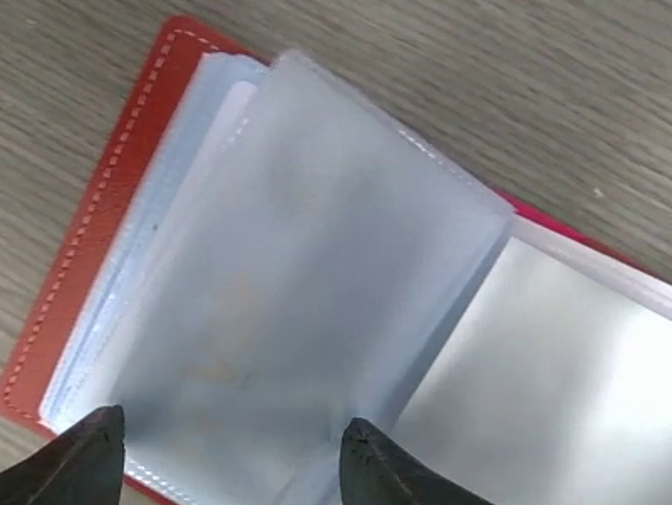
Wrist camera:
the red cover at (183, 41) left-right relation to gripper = left
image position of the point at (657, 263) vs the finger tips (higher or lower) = higher
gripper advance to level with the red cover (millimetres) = 65
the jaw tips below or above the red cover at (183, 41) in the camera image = below
